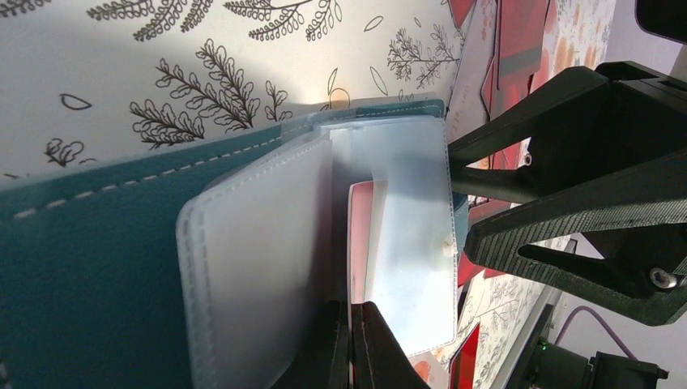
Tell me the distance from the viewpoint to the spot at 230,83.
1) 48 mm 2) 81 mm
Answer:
2
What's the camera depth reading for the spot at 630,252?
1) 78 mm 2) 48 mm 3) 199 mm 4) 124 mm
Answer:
4
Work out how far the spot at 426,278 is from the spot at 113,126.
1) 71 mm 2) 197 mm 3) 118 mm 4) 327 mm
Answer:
3
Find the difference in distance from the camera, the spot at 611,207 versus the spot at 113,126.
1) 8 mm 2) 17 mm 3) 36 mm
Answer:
3
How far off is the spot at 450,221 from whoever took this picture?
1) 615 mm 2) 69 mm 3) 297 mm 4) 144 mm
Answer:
4
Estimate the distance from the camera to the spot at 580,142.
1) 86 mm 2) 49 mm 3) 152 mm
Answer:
3
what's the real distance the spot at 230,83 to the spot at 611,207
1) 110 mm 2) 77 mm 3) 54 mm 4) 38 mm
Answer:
1
